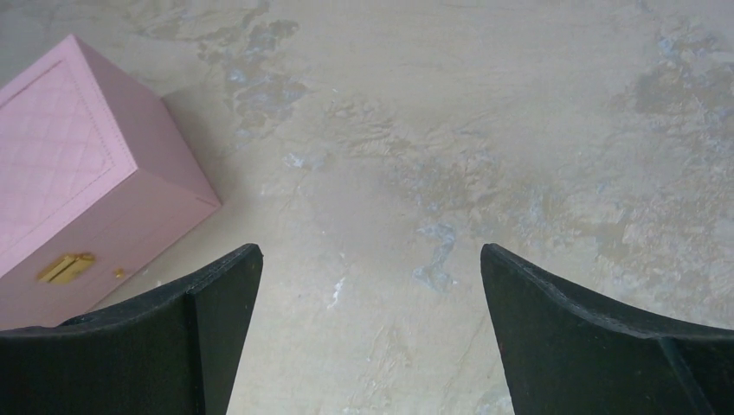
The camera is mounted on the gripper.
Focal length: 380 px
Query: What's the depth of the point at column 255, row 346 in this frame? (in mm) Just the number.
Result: 331
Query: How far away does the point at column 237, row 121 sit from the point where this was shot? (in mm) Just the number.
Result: 399
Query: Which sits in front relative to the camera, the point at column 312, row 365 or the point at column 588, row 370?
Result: point at column 588, row 370
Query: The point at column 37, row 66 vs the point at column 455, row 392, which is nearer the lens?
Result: point at column 455, row 392
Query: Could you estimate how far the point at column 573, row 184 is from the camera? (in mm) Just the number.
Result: 306
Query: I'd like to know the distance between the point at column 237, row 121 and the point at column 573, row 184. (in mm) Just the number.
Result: 330
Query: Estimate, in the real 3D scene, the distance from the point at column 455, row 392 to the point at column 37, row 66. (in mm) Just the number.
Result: 455
